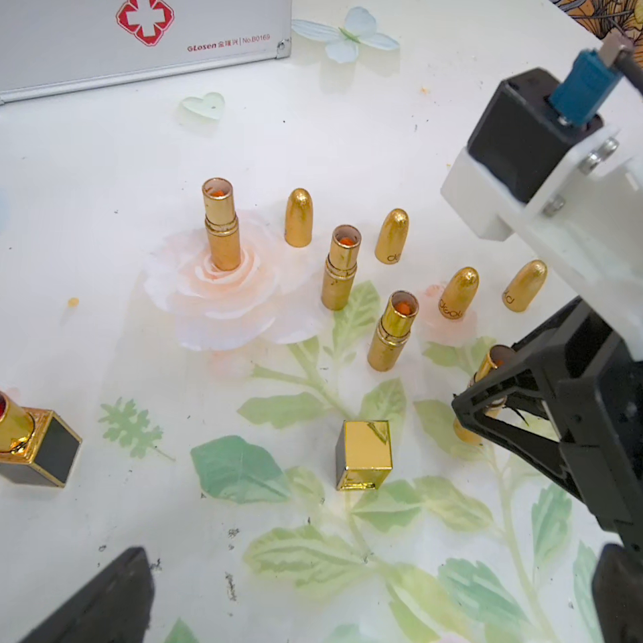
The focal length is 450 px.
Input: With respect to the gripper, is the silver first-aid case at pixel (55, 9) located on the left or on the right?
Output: Left
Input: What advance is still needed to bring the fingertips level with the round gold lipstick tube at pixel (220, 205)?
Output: ~19.5 cm
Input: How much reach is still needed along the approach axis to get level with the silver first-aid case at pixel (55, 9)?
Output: ~31.0 cm
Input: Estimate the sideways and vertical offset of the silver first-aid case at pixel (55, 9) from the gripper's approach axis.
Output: 22.6 cm to the left, 12.6 cm up
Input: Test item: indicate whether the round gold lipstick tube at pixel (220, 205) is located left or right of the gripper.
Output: Left
